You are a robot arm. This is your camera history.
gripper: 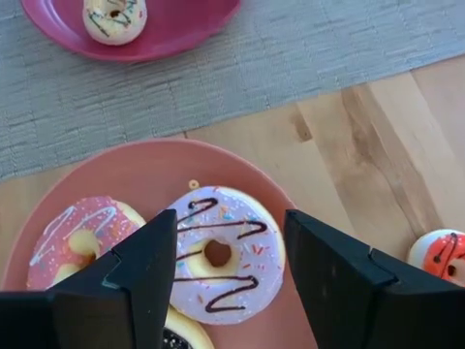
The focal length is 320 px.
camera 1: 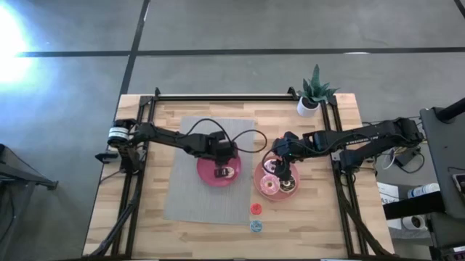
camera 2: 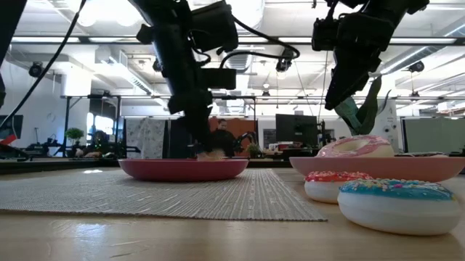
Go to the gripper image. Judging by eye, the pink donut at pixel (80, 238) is 7.2 inches from the camera.
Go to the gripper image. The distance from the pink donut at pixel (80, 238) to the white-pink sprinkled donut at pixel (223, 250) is 3.5 inches.
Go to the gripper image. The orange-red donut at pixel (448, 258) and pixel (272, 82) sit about 6.5 inches from each other.
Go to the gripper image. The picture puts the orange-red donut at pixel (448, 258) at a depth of 8.1 inches.
